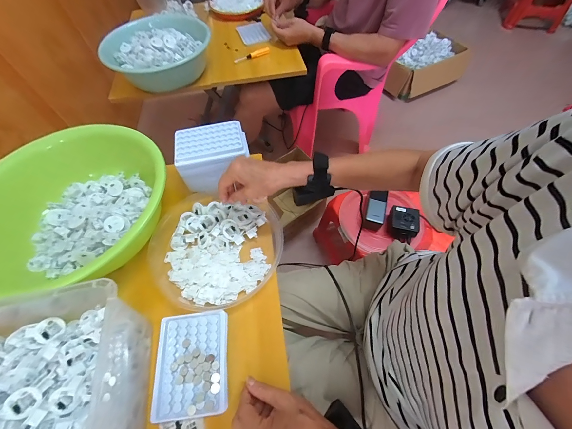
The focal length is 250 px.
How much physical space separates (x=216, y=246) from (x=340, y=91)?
790mm

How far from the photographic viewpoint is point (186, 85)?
74.7cm

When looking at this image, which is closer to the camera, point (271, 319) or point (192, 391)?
point (192, 391)

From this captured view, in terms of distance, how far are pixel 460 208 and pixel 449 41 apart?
170.9 centimetres

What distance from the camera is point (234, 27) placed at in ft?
2.928

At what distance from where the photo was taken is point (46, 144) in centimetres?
46.4

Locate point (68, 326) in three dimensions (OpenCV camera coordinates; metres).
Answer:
(-0.311, 0.160, 0.360)

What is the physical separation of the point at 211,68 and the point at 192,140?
447 mm

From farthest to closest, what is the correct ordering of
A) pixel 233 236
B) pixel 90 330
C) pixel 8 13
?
1. pixel 8 13
2. pixel 233 236
3. pixel 90 330

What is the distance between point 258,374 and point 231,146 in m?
0.382

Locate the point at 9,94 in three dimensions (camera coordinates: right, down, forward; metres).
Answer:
(-0.752, -0.327, 0.683)

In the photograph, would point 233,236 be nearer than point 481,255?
No

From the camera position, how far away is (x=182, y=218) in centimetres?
48.9

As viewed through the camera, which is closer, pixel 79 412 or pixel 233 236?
pixel 79 412

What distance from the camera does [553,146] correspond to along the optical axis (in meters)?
0.182

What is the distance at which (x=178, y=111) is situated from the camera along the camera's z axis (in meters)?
1.263

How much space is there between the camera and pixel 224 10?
92.4 cm

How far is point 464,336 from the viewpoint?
22.5 cm

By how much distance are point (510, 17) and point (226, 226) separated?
2598mm

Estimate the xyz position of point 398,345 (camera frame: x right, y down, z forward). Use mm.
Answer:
(146, 168, 324)

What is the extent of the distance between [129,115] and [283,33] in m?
0.793

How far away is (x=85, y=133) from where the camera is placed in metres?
0.486

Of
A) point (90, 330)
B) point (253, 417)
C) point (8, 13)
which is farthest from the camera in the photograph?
point (8, 13)
